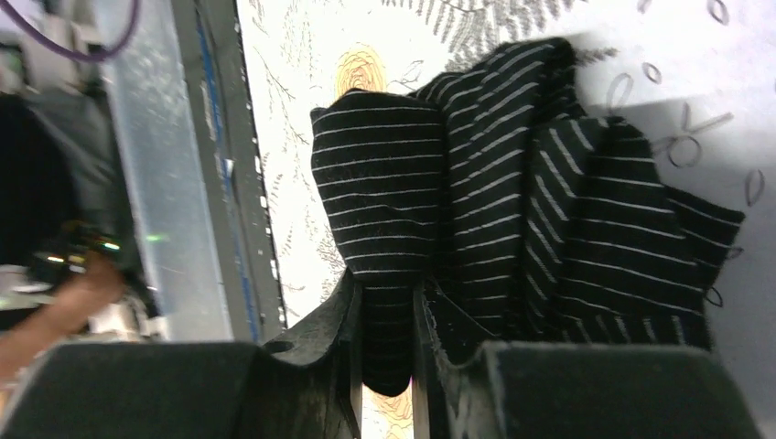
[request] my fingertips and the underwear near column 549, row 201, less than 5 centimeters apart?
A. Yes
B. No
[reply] B.
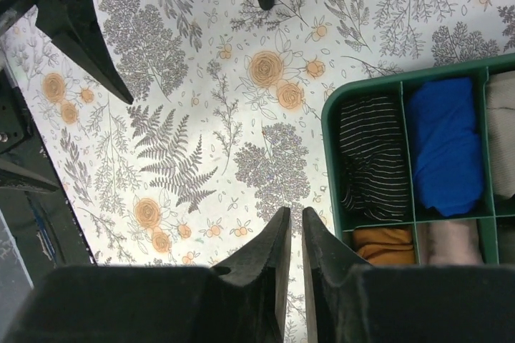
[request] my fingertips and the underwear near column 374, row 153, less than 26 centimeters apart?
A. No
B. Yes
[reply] B.
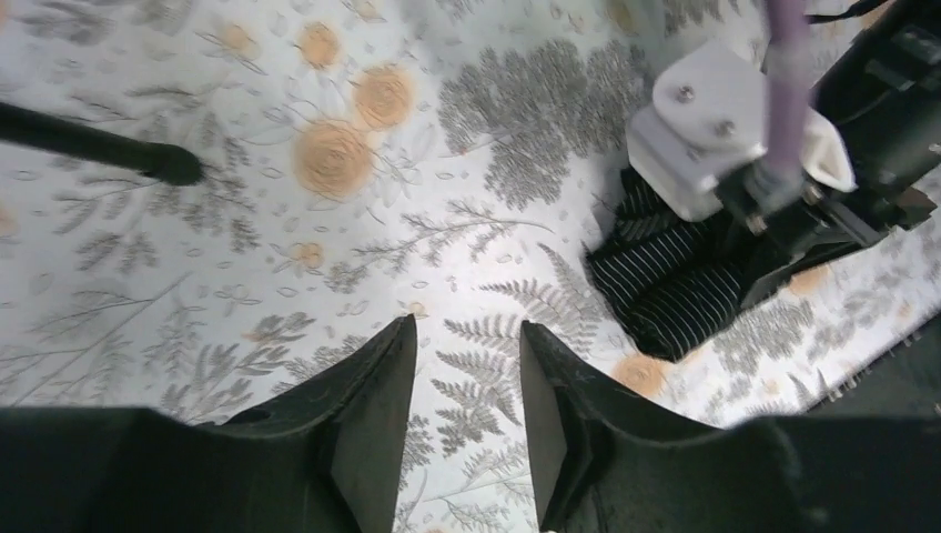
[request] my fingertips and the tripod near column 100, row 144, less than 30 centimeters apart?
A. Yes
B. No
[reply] A.
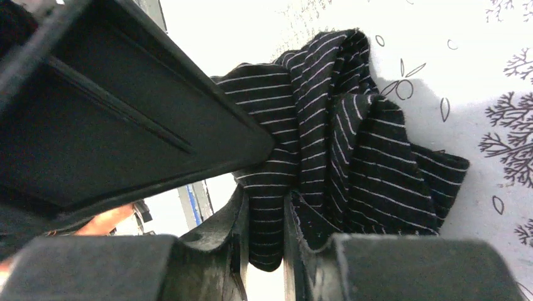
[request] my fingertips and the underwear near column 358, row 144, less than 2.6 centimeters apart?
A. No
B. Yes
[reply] A.
